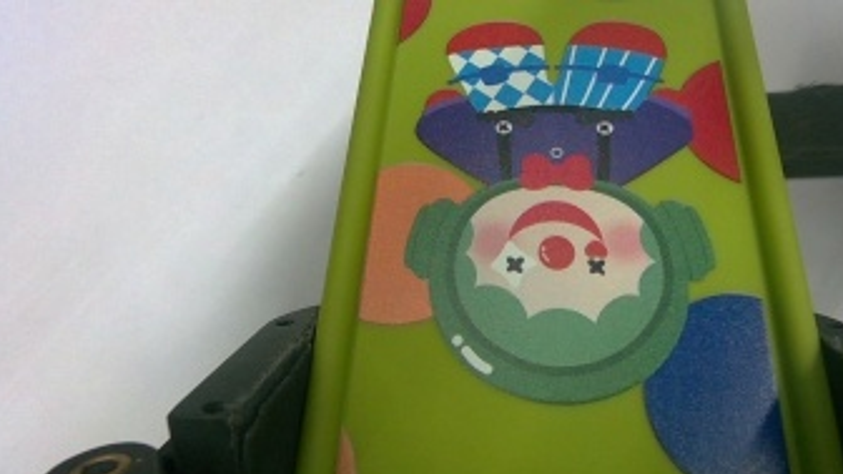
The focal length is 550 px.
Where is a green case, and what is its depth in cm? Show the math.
Pixel: (570, 420)
Edge pixels: (324, 300), (809, 300)
Apparent size = 809 − 324 = 485 px
Physical size ≈ 6.8 cm
Distance from the camera = focal length × physical size / apparent size = 550 × 6.8 / 485 = 7.7 cm
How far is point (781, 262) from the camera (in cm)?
7.7
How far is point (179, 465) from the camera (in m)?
0.059
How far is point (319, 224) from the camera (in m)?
0.172
